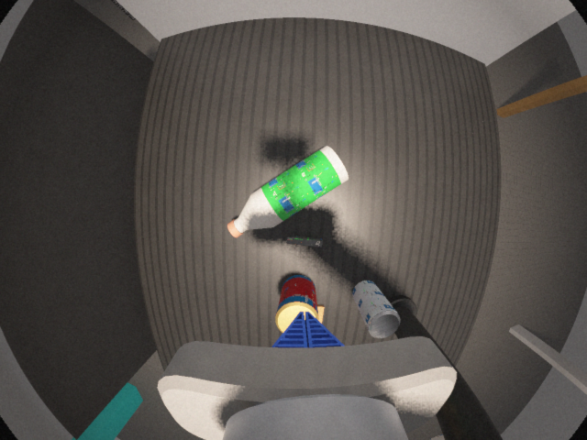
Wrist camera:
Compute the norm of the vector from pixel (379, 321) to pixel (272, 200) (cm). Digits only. 24.7
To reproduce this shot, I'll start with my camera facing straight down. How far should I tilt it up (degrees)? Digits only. 7
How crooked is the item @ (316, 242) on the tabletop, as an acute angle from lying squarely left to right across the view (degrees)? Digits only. 6
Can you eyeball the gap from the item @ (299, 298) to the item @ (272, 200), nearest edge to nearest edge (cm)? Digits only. 10.5
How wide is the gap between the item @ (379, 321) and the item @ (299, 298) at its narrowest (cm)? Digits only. 7.6
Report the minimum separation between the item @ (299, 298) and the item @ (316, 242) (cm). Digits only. 6.2
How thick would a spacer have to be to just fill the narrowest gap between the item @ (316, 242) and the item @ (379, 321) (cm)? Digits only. 10.9
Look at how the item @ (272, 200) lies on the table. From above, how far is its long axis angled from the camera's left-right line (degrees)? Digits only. 33
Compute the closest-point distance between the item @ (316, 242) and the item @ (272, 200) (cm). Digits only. 3.2
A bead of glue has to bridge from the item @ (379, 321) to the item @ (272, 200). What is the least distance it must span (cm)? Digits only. 18.6
